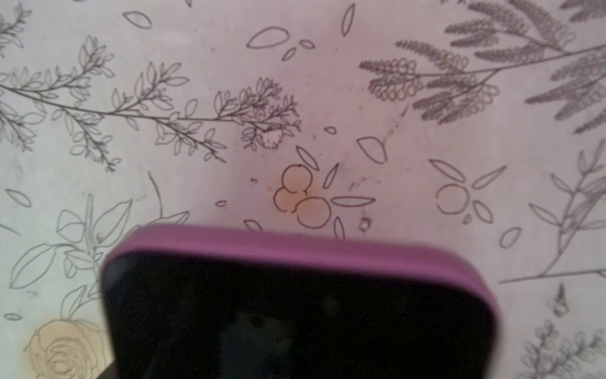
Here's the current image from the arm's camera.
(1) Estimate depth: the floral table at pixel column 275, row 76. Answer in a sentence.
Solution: Along the camera's viewing axis, the floral table at pixel column 275, row 76 is 9.0 centimeters out.
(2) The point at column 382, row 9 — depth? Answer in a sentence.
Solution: The depth of the point at column 382, row 9 is 8.6 centimeters.
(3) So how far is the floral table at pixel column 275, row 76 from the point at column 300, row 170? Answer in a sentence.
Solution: From the floral table at pixel column 275, row 76 to the point at column 300, row 170 it is 2.5 centimeters.
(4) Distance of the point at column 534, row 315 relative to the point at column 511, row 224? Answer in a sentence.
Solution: The direct distance between the point at column 511, row 224 and the point at column 534, row 315 works out to 2.5 centimeters.
